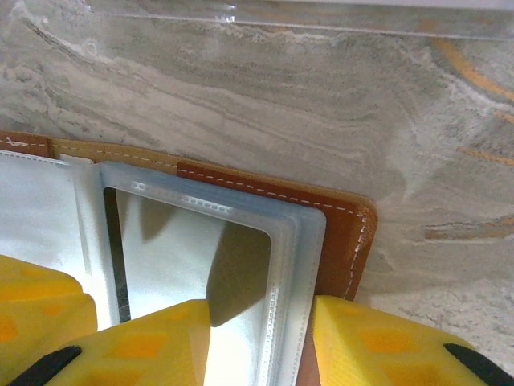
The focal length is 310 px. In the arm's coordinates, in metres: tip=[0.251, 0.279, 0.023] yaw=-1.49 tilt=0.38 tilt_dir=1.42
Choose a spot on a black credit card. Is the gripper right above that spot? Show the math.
Black credit card: pixel (117, 265)
Going straight down, the gripper lands at: (262, 310)
Error right in the picture: about -0.055 m
Error up in the picture: about 0.004 m
Picture right, in the arm's axes = (cos(yaw), sin(yaw)) = (cos(-1.49), sin(-1.49)) = (0.081, -0.997)
Picture up, in the arm's axes = (-sin(yaw), cos(yaw)) = (0.997, 0.081)
Move = error right * picture right + error up * picture up = -0.055 * (0.081, -0.997) + 0.004 * (0.997, 0.081) = (0.000, 0.055) m
Target = tip + move = (0.251, 0.279) + (0.000, 0.055) = (0.251, 0.334) m
Distance to move = sqrt(0.000^2 + 0.055^2) = 0.055 m
Lined up (within 0.02 m)? 0.055 >= 0.02, so no
